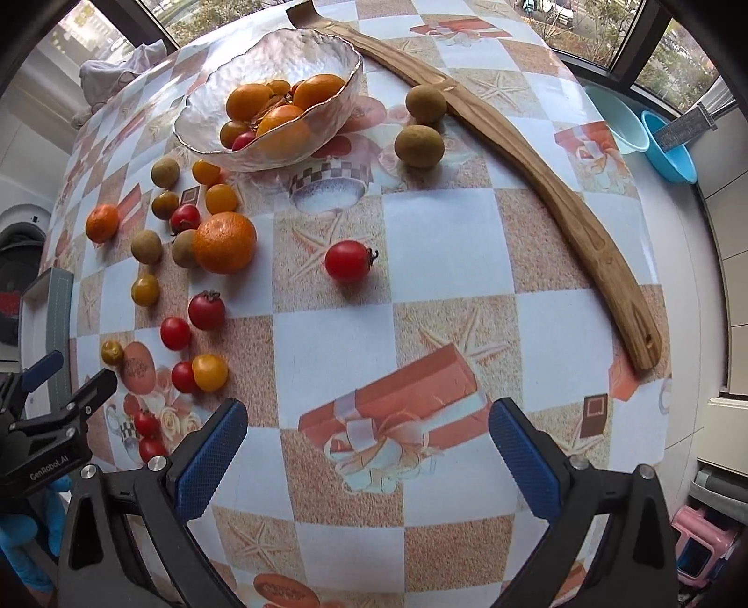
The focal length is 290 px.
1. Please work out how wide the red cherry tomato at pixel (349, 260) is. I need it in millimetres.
23 millimetres
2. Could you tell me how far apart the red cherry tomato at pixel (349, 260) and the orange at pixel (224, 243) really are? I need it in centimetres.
6.7 centimetres
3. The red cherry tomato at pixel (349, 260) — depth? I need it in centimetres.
13.6 centimetres
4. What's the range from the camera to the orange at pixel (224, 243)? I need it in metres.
0.134 metres
